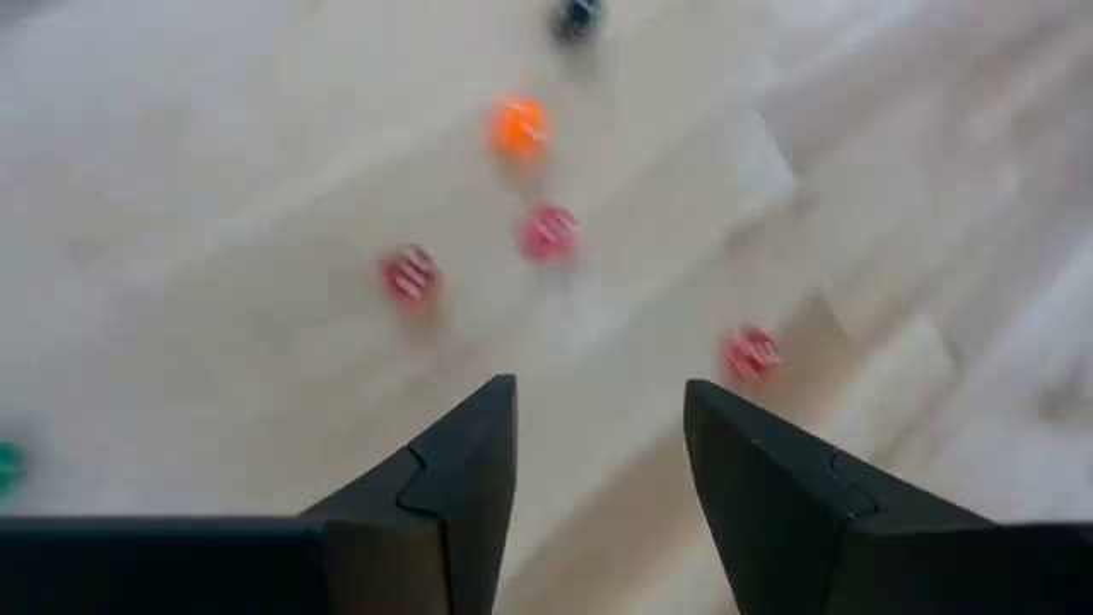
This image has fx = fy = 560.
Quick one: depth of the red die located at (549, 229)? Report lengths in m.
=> 0.196
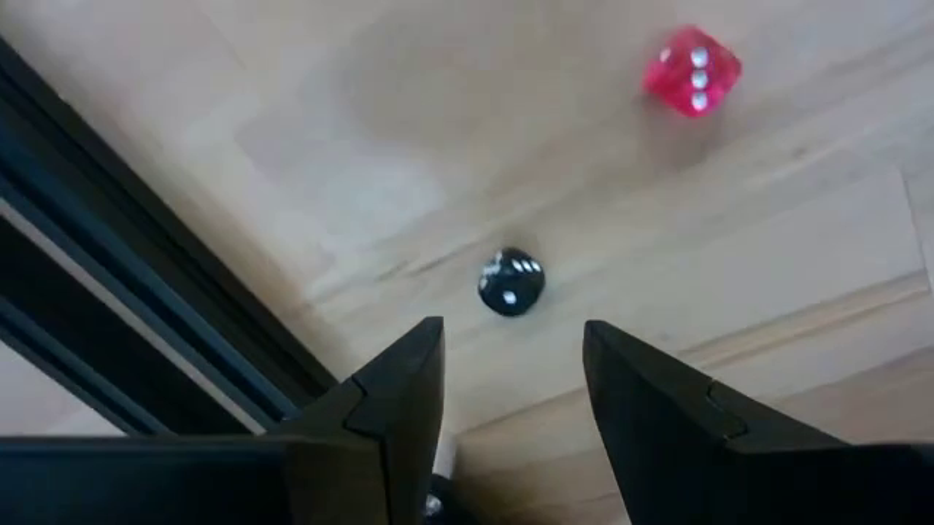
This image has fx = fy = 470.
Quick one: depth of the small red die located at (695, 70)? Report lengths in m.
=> 0.093
